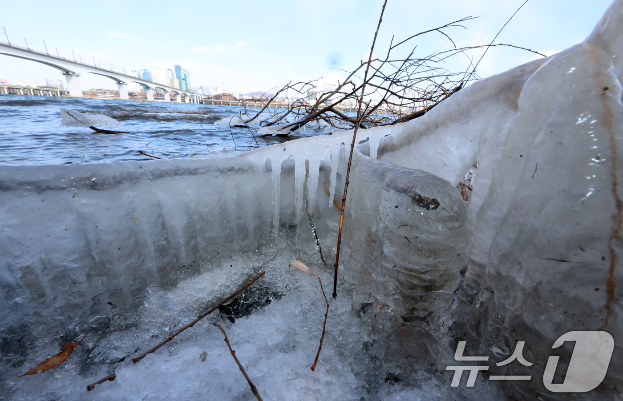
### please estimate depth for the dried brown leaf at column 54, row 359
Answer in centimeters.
31.3

